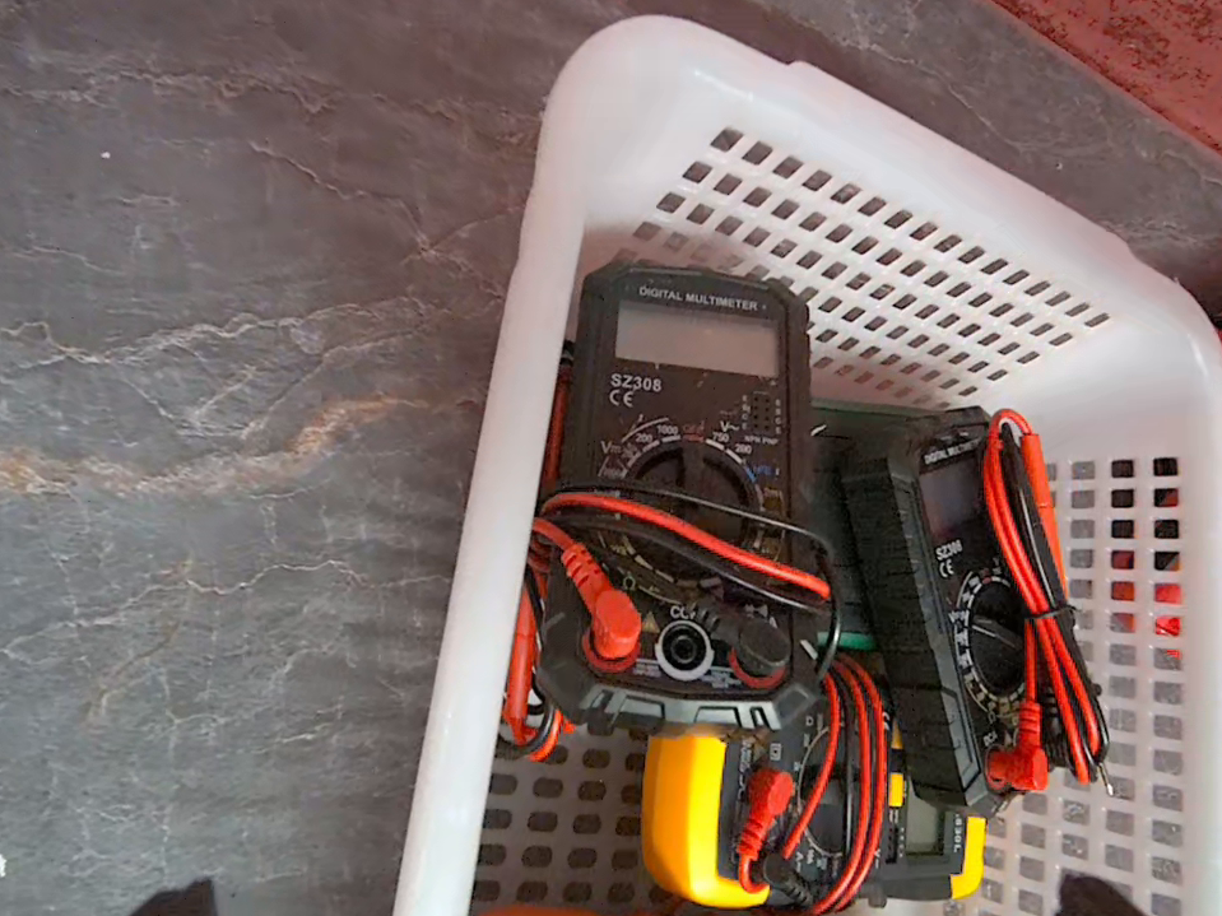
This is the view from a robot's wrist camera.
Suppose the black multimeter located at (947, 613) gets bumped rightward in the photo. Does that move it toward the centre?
no

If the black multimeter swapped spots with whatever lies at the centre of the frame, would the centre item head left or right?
right

